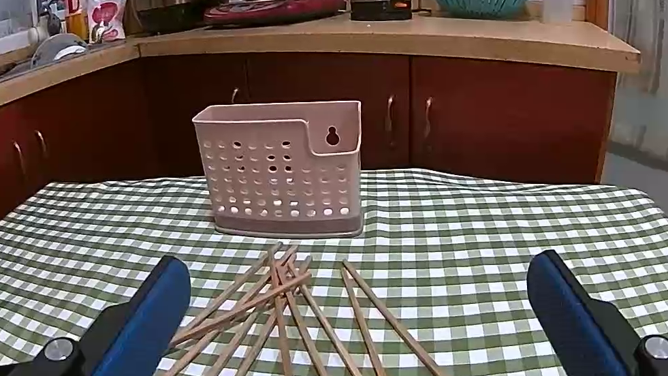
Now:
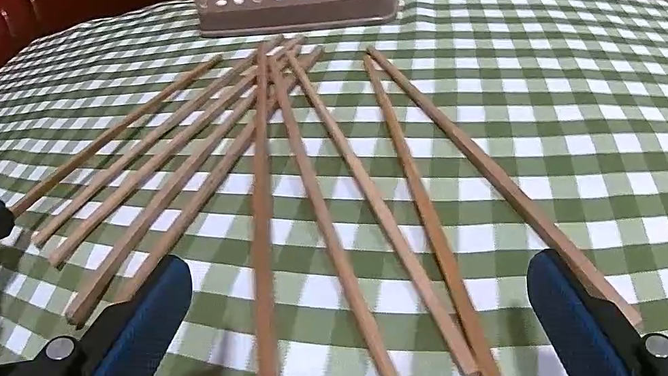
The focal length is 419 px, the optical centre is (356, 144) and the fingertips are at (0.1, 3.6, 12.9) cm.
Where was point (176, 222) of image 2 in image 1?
out of view
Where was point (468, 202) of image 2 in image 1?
[404, 368]
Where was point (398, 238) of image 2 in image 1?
out of view
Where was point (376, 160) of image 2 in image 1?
[351, 343]
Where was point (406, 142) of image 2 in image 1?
[369, 332]
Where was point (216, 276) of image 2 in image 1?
out of view
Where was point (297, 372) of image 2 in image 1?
out of view
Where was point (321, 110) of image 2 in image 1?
[316, 310]
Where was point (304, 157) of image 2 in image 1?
[309, 340]
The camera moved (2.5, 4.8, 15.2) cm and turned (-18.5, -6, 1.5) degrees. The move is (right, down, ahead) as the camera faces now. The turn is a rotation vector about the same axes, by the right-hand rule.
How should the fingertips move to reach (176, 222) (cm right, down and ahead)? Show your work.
Match in image 1: out of view, so can't triangulate
Estimated depth ≈ 17.9 cm
Right of the camera ≈ -8.4 cm
Down from the camera ≈ 3.6 cm
From the fingertips = (right, down, depth) − fingertips = (-8.4, 3.6, 17.9) − (0.1, 3.6, 12.9) = (-8.5, 0.0, 5.0) cm
Would closing now pinch that exact spot? no
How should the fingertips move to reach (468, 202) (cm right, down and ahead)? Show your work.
Match in image 1: (404, 368)
Lens distortion: too large to triangulate
Estimated depth ≈ 17.8 cm
Right of the camera ≈ 4.9 cm
Down from the camera ≈ 2.6 cm
From the fingertips = (right, down, depth) − fingertips = (4.9, 2.6, 17.8) − (0.1, 3.6, 12.9) = (4.8, -1.0, 4.9) cm
Would closing now pinch that exact spot? no
